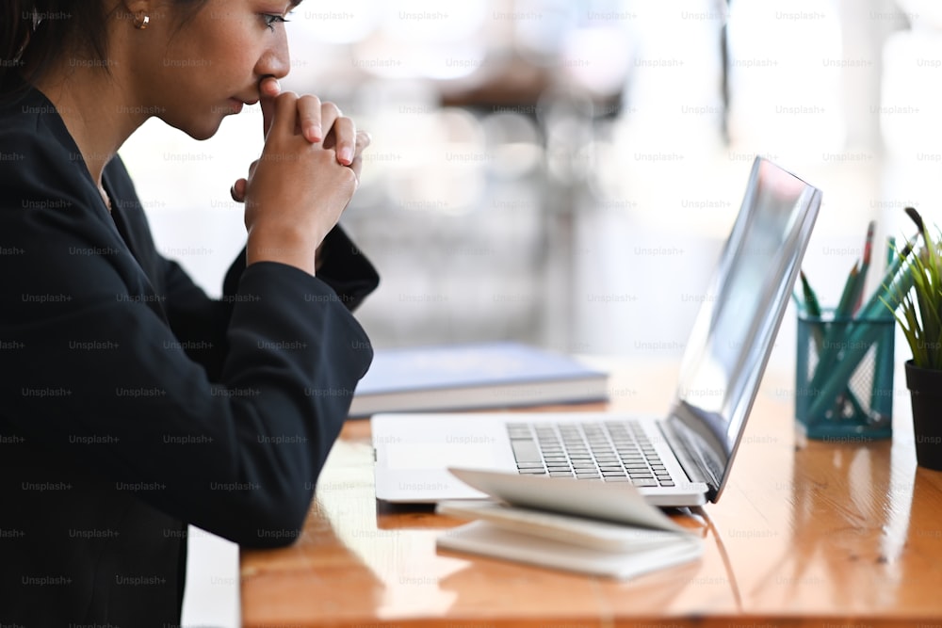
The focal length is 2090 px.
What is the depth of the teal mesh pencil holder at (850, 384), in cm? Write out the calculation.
Opposite edges: (845, 319), (845, 440)
Real span across the view ≈ 9.9 cm
Span in the image = 440 - 319 = 121 px
Distance from the camera = focal length * real span / span in the image = 2090 * 9.9 / 121 = 171.0 cm
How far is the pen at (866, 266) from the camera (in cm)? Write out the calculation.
Opposite edges: (873, 220), (856, 312)
Real span across the view ≈ 7.6 cm
Span in the image = sqrt((873 - 856)^2 + (312 - 220)^2) = 94 px
Distance from the camera = focal length * real span / span in the image = 2090 * 7.6 / 94 = 169.0 cm
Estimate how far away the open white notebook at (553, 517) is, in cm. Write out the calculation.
Opposite edges: (440, 514), (697, 537)
Real span across the view ≈ 17.6 cm
Span in the image = sqrt((697 - 440)^2 + (537 - 514)^2) = 258 px
Distance from the camera = focal length * real span / span in the image = 2090 * 17.6 / 258 = 142.6 cm
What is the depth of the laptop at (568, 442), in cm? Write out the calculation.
Opposite edges: (375, 497), (820, 193)
Real span across the view ≈ 41.7 cm
Span in the image = sqrt((820 - 375)^2 + (497 - 193)^2) = 539 px
Distance from the camera = focal length * real span / span in the image = 2090 * 41.7 / 539 = 161.7 cm
